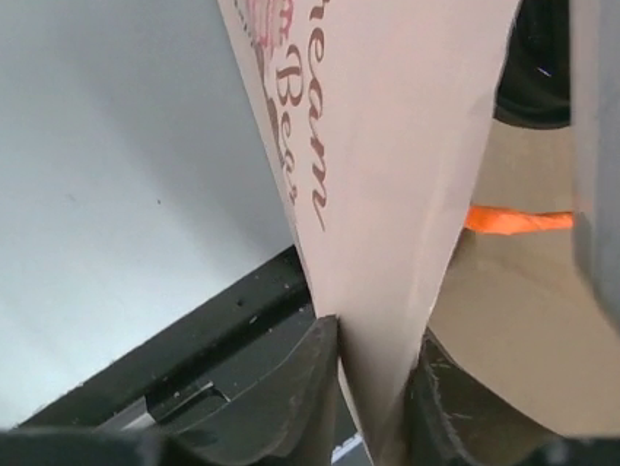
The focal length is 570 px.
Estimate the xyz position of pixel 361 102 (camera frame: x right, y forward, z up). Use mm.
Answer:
(11, 120, 27)

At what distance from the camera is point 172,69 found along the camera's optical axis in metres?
0.328

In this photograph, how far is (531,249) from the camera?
1.082 ft

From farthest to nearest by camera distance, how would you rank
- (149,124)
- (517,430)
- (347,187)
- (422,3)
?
1. (149,124)
2. (347,187)
3. (422,3)
4. (517,430)

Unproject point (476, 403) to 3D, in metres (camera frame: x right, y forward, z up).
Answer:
(0.026, 0.084, -0.026)

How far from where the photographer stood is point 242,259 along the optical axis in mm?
373

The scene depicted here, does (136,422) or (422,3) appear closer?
(422,3)

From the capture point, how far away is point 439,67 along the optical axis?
99mm

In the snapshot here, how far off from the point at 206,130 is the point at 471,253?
7.16 inches

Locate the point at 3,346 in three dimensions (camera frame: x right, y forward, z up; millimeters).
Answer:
(-173, 341, -65)

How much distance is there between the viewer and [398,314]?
4.63 inches

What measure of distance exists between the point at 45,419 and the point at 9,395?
0.027 metres

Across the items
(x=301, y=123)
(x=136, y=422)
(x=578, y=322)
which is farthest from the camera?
(x=136, y=422)

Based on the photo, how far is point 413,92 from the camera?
0.344 ft

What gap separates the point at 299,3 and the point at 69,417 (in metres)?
0.317

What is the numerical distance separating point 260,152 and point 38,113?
0.390 feet

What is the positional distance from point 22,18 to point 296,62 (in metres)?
0.210

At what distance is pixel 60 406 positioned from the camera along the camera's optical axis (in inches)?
14.28

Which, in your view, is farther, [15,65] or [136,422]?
[136,422]

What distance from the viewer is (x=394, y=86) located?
0.358ft

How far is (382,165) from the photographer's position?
0.116 metres

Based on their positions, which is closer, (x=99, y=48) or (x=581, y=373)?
(x=581, y=373)

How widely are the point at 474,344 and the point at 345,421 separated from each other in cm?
16.0
